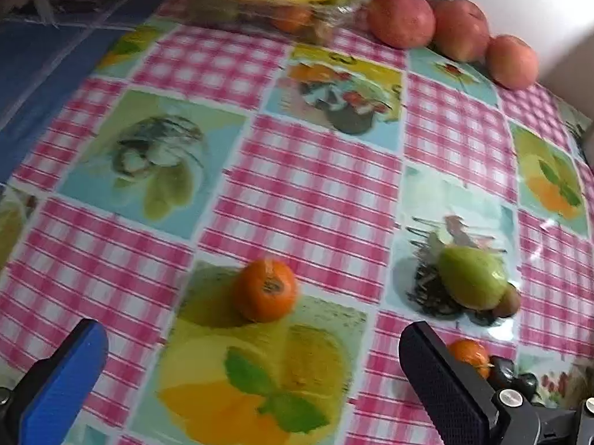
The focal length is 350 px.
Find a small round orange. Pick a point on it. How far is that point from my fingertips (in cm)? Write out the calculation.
Where the fingertips would meet: at (249, 310), depth ≈ 13.1 cm
Small round orange: at (264, 289), depth ≈ 18.2 cm
Forward = object depth - fingertip depth = 18.2 - 13.1 = 5.1 cm
Right of the fingertips ≈ 0.8 cm
Down from the fingertips ≈ 0.2 cm
Distance = sqrt(forward^2 + right^2 + down^2) = sqrt(5.1^2 + 0.8^2 + 0.2^2) = 5.2 cm
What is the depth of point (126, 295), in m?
0.206
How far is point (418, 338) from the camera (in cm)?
9.4
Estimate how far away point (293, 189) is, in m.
0.247
